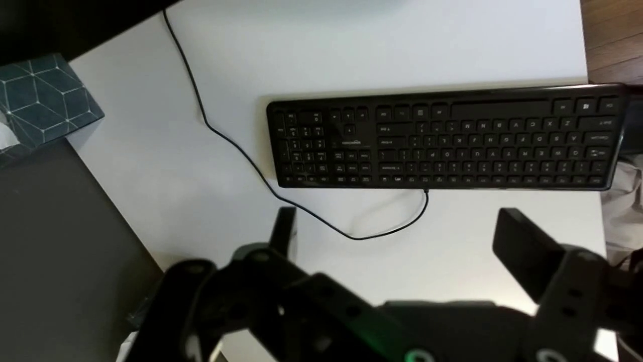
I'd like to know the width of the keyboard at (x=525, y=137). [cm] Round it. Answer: Best guess: 13 cm.
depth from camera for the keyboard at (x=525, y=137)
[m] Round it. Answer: Approximately 0.46 m.
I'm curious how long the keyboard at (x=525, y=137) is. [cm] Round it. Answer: 45 cm end to end.
